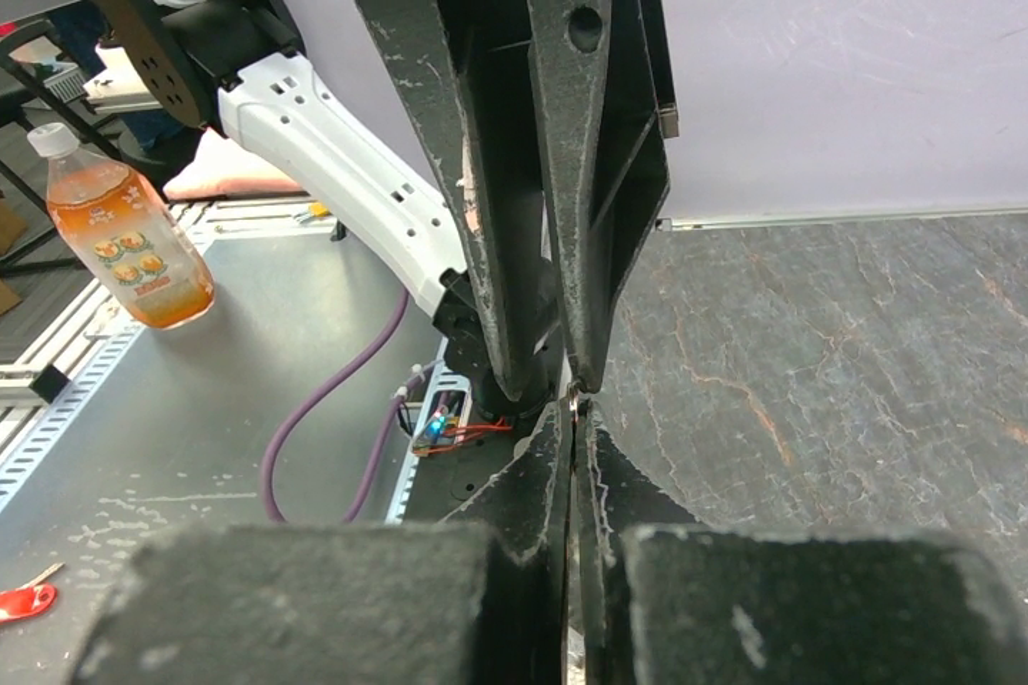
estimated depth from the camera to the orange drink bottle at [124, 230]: 55.6cm
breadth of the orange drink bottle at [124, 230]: 8.8cm
